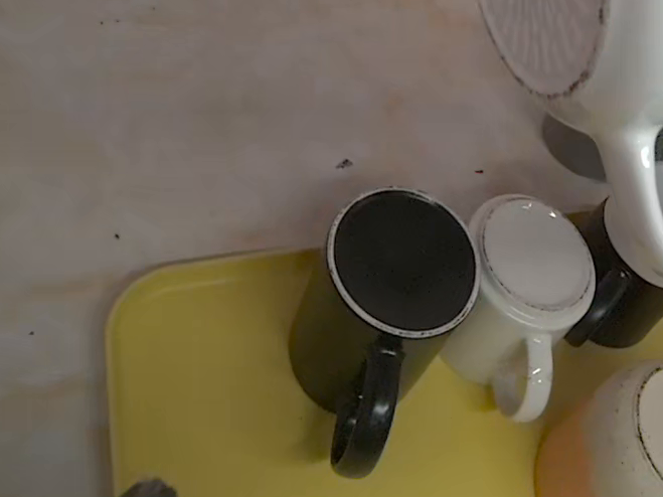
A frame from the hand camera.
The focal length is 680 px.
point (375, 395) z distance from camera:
12.6 in.
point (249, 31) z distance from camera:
20.9 in.
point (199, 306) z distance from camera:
16.3 in.
